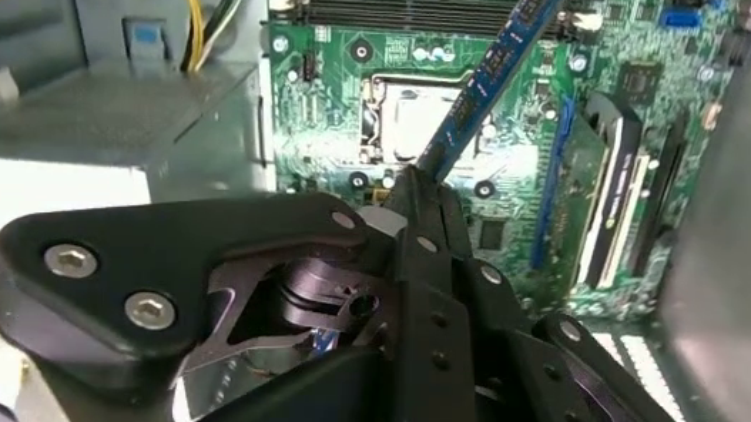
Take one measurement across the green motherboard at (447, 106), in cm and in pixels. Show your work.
True span ~ 24.1 cm
Edges: (273, 102), (717, 113)
Span in the image = sqrt((717 - 273)**2 + (113 - 102)**2) = 444 px
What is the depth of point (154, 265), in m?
0.081
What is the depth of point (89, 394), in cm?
7.1
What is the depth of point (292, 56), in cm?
30.3
